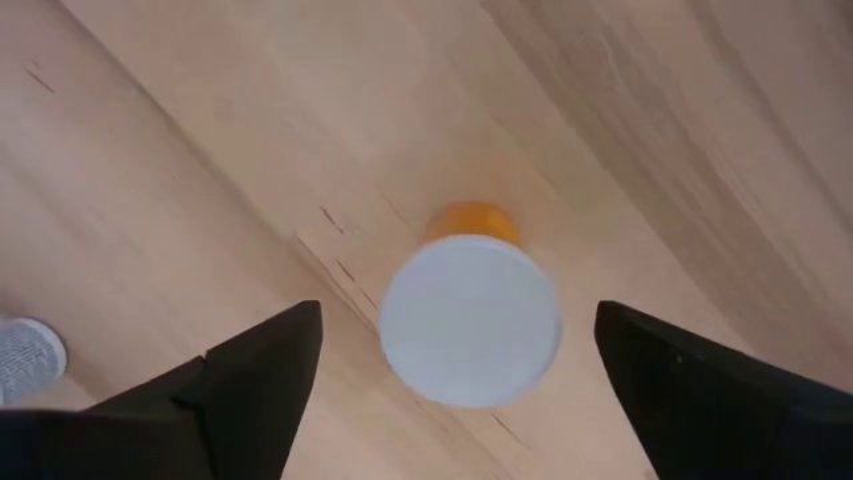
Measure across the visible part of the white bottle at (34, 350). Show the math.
Actual size ≈ 3.4 cm
Endpoints: (34, 319), (34, 394)
Size in the image = 394 − 319 = 75 px
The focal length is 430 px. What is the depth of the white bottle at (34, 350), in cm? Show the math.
Distance = focal length × actual size / size in the image = 430 × 3.4 / 75 = 19.5 cm
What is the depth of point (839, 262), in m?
0.154
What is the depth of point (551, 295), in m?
0.099
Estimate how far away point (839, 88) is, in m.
0.140
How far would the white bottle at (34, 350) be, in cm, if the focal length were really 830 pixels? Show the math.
Distance = focal length × actual size / size in the image = 830 × 3.4 / 75 = 37.6 cm
